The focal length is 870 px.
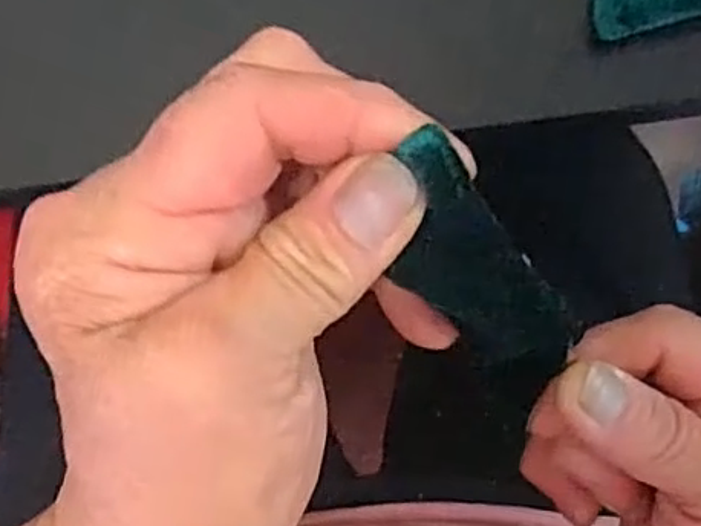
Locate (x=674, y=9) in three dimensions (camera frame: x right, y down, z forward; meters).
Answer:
(0.104, -0.080, 0.281)

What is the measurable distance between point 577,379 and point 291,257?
0.084 meters

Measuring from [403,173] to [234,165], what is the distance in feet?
0.107

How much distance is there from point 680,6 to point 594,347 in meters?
0.122

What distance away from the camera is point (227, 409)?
163 millimetres

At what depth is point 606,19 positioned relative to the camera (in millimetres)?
279

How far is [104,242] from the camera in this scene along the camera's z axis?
170mm

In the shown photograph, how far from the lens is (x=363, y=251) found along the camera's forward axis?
18.3 cm

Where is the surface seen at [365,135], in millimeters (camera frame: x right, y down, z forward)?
(3, -25, 178)

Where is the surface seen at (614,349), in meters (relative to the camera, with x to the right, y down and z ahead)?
(0.072, 0.023, 0.229)

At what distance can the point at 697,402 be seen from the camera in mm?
227

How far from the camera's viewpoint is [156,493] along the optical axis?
17.0cm

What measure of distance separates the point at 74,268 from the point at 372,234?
0.057 metres

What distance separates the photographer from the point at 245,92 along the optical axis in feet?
0.574

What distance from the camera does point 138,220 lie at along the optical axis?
0.172m

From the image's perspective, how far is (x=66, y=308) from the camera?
16.8 centimetres

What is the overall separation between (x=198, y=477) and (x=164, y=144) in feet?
0.209
